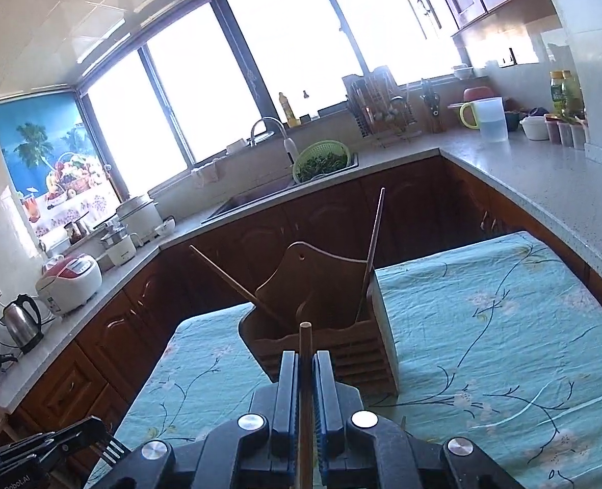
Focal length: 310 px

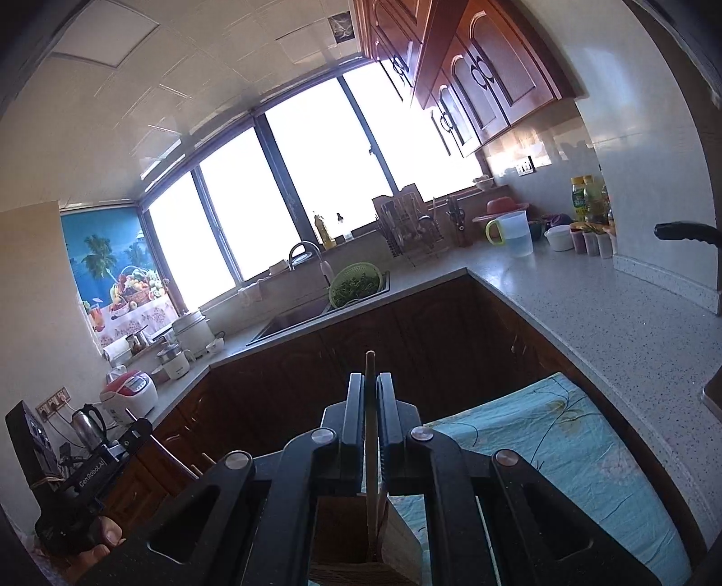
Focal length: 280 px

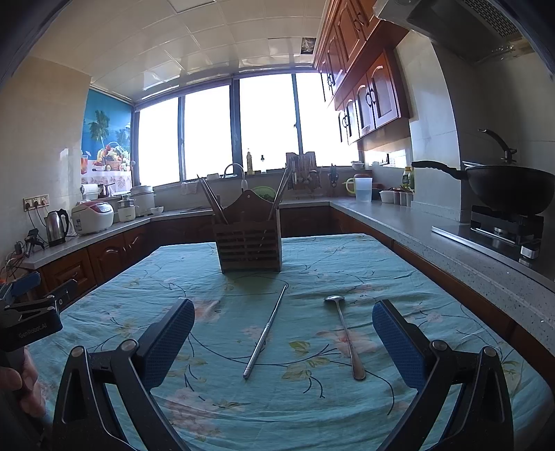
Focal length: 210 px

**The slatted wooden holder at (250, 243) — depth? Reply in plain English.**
The slatted wooden holder at (250, 243) is at a depth of 18.3 inches.

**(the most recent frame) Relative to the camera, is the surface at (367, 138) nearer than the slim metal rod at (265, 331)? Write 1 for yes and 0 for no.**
0

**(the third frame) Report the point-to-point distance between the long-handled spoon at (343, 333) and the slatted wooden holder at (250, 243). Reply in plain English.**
The segment joining the long-handled spoon at (343, 333) and the slatted wooden holder at (250, 243) has a length of 11.2 inches.

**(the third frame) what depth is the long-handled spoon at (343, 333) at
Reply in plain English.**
The distance from the camera to the long-handled spoon at (343, 333) is 9.9 inches.

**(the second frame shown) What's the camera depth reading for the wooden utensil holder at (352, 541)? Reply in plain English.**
The wooden utensil holder at (352, 541) sits 8.0 inches from the camera.

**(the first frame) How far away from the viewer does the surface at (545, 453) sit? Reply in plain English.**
Along the camera's viewing axis, the surface at (545, 453) is 6.6 inches out.

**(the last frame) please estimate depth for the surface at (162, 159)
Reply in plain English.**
The z-distance from the camera to the surface at (162, 159) is 80.7 inches.

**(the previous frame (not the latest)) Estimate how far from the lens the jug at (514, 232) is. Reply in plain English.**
The range from the camera to the jug at (514, 232) is 35.2 inches.

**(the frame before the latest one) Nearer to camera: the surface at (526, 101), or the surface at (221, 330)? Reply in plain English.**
Between the surface at (526, 101) and the surface at (221, 330), the one more in the foreground is the surface at (526, 101).

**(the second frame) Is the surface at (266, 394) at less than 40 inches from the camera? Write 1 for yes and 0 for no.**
0

